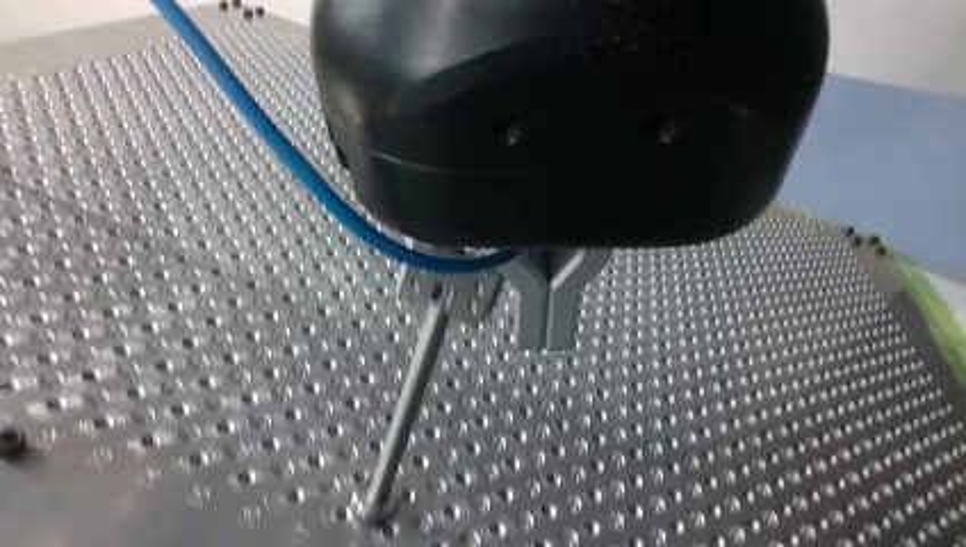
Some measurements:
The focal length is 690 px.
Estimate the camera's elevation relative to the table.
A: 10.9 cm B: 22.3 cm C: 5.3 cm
B

